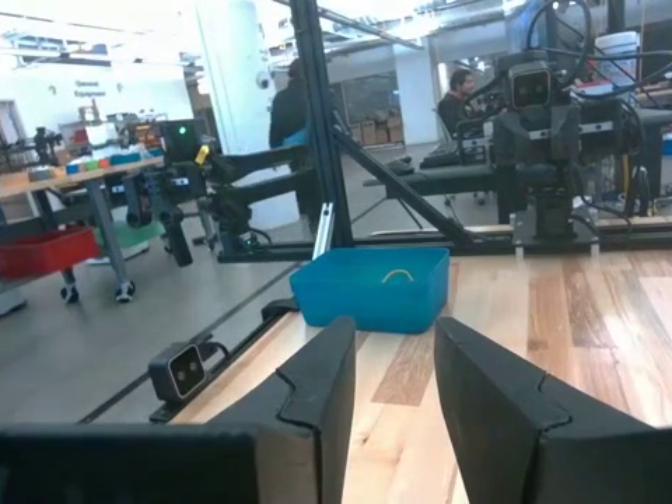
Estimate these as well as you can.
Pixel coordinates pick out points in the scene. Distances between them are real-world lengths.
Kindly provide the distance between pixel (132, 44) and pixel (219, 94).
Answer:
5.5 ft
Distance from camera to pixel (132, 44): does it exceed 30 ft?
Answer:
Nope
How much farther than pixel (494, 395) is pixel (437, 44) from the camera?
Answer:
13.3 ft
between pixel (219, 94) and pixel (329, 137) which is further from camera
Answer:
Pixel (219, 94)
What depth would a depth sensor at the camera report for pixel (126, 333)?
Answer:
9.3 ft
If you stretched a string from pixel (494, 395) straight to pixel (46, 343), how long would it be?
Answer:
11.1 ft
How far off is pixel (46, 343) from whoever took this picture?
Answer:
9.4 ft
